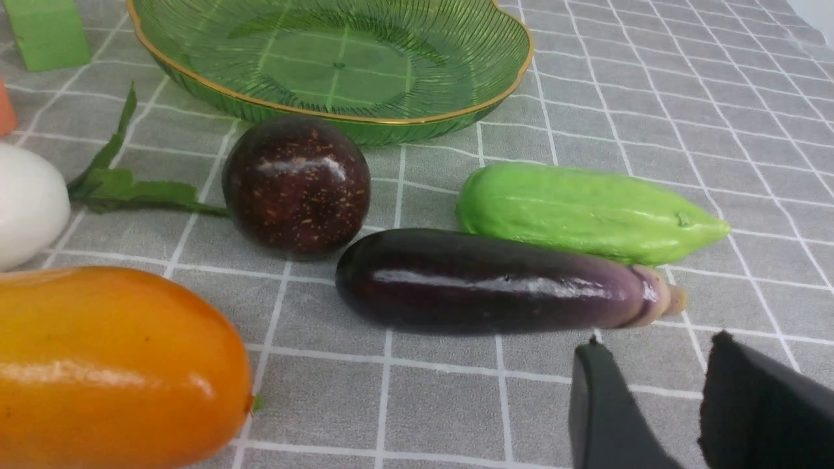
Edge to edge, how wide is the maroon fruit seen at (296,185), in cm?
Somewhere near 6.2 centimeters.
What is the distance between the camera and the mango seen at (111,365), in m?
Depth: 0.160 meters.
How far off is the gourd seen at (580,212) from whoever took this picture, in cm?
Estimated at 27.2 centimeters.
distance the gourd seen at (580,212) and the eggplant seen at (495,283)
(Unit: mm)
61 millimeters or so.
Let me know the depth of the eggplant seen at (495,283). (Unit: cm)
The camera is 24.1 centimeters from the eggplant seen at (495,283).
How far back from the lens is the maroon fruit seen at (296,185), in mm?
Close to 238 millimeters.
